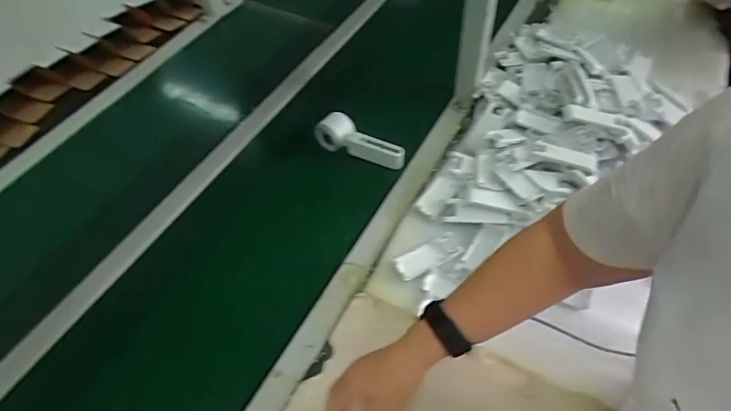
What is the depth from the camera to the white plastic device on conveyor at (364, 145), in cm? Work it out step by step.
Opposite edges: (318, 122), (399, 169)
Actual span across the view ≈ 17.3 cm
Apparent span = √((399 − 318)² + (169 − 122)²) = 94 px
Focal length ≈ 440 px
Depth = focal length × actual span ÷ apparent span = 440 × 17.3 ÷ 94 = 81.0 cm
